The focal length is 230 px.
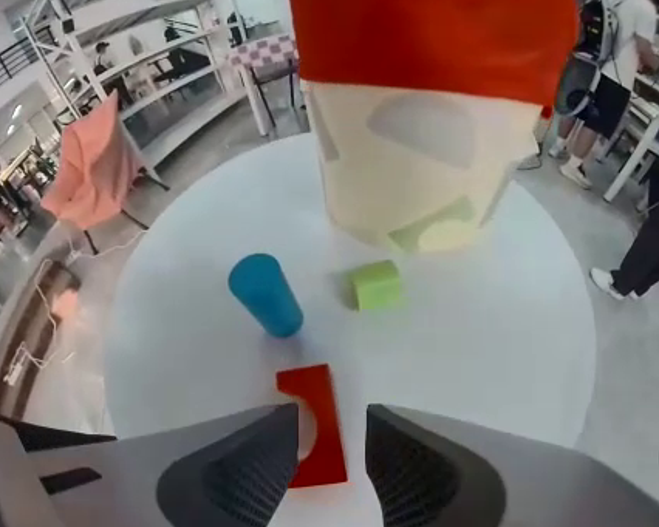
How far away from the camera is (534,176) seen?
119.3 centimetres

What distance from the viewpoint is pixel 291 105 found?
7.040 ft

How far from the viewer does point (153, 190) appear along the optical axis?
165.0 centimetres

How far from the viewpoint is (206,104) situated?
2371mm

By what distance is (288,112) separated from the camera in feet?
6.763

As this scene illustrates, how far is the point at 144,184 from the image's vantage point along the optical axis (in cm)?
175.6

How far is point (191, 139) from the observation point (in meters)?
2.127

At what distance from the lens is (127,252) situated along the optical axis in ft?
4.043
